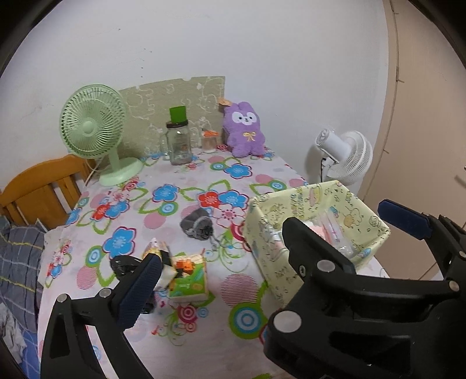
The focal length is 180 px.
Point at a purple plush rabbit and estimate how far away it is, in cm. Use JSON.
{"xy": [245, 128], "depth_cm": 57.3}
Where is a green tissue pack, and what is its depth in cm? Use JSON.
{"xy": [189, 285], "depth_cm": 22.9}
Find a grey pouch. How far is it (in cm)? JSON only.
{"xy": [197, 224], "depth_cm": 30.4}
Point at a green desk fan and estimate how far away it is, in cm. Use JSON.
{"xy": [93, 125], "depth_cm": 31.4}
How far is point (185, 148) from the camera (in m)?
0.533
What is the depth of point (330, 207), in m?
0.333
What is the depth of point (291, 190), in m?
0.280
